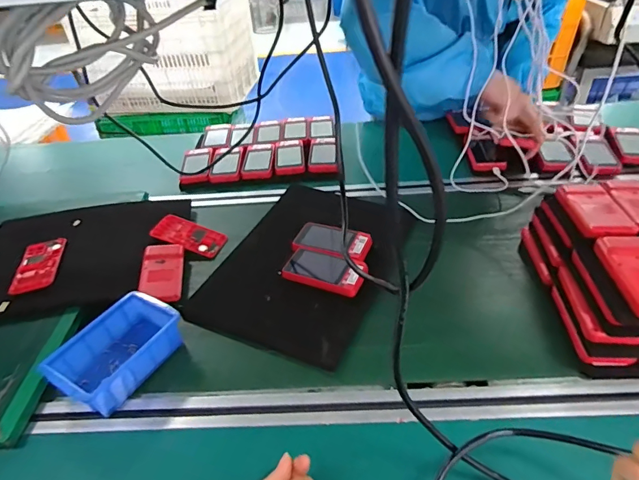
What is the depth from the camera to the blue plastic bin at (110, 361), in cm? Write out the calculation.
Edge pixels: (68, 397), (163, 302)
Physical span parallel to the image plane ≈ 17.4 cm
Span in pixels = √((163 − 68)² + (397 − 302)²) = 134 px
Focal length ≈ 430 px
Depth = focal length × physical span / span in pixels = 430 × 17.4 / 134 = 55.8 cm
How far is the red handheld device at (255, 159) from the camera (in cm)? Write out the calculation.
Edge pixels: (256, 144), (256, 180)
Physical span parallel to the image plane ≈ 7.7 cm
Span in pixels = 180 − 144 = 36 px
Depth = focal length × physical span / span in pixels = 430 × 7.7 / 36 = 92.0 cm
